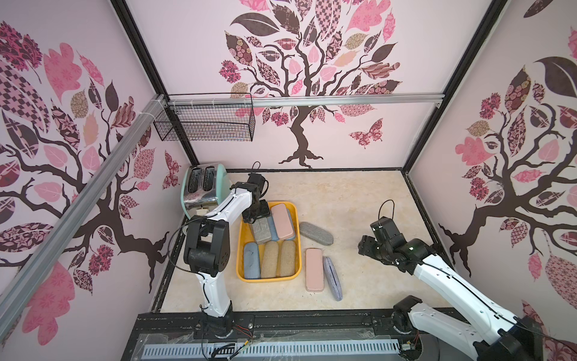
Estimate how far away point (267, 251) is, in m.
0.885
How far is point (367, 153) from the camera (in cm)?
121.0
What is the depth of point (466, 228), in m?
0.860
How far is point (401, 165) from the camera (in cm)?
127.1
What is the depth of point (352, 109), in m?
1.021
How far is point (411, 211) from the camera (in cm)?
106.9
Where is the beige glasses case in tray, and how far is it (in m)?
(287, 259), 0.868 m
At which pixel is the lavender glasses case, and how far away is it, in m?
(331, 273), 0.812 m
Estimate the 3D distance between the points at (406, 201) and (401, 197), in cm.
3.1
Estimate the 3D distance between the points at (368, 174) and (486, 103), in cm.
56.5
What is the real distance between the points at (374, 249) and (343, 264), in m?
0.224
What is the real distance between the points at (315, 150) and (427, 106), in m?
0.562
